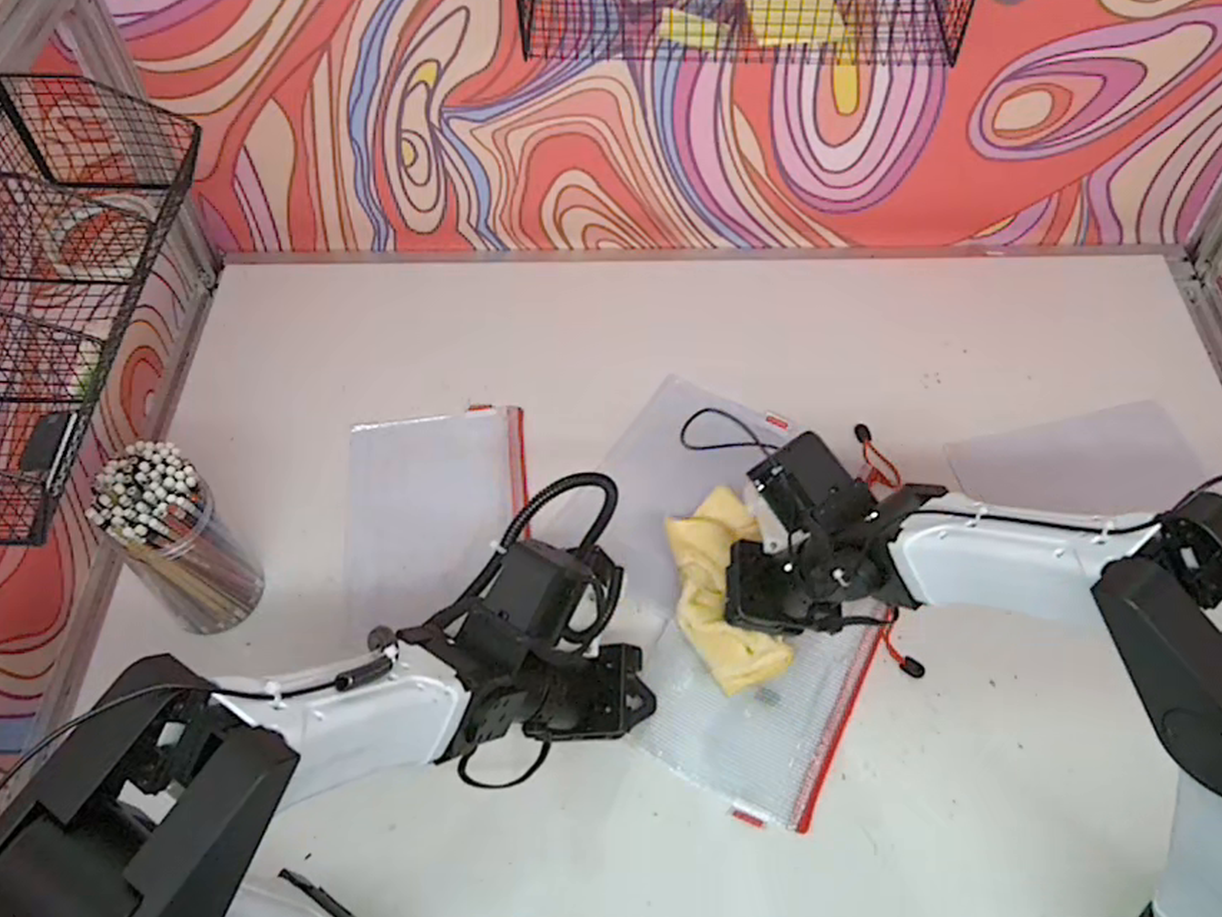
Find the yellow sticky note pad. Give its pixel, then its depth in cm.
(782, 10), 91.5 cm
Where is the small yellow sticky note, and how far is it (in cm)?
(688, 27), 83.9 cm
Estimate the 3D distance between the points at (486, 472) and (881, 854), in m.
0.493
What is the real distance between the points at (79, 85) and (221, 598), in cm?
43.8
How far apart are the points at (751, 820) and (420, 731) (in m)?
0.343
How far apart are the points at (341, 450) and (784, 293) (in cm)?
54.0
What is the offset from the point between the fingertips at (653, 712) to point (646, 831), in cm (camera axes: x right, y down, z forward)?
-0.5, 8.1, -4.0
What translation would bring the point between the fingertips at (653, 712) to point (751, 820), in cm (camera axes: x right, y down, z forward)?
7.8, 7.1, -4.3
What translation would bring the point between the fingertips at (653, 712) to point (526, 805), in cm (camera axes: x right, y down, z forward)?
-10.3, 6.4, -3.1
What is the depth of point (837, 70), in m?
1.097
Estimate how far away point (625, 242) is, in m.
1.264
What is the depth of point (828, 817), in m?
0.843
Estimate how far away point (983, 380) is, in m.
1.118
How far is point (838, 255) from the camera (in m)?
1.269
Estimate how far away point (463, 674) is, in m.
0.648
